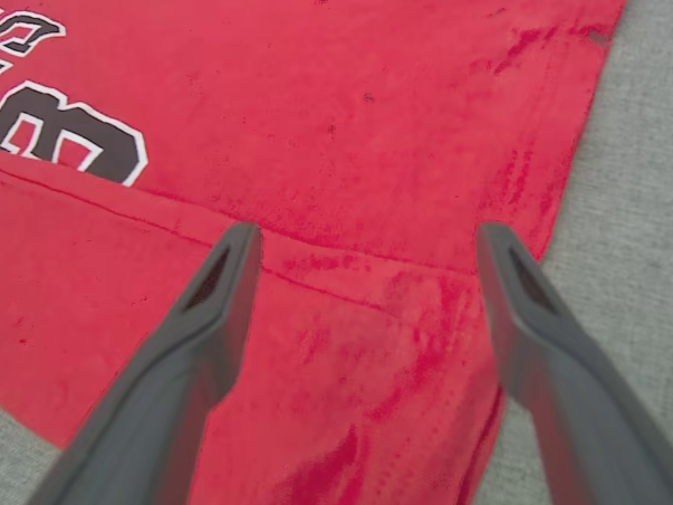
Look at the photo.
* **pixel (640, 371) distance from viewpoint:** 0.146 m
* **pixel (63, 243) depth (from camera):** 0.190 m
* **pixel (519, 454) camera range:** 0.144 m
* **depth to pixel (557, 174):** 0.169 m
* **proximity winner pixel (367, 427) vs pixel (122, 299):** Pixel (367, 427)
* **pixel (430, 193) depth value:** 0.175 m
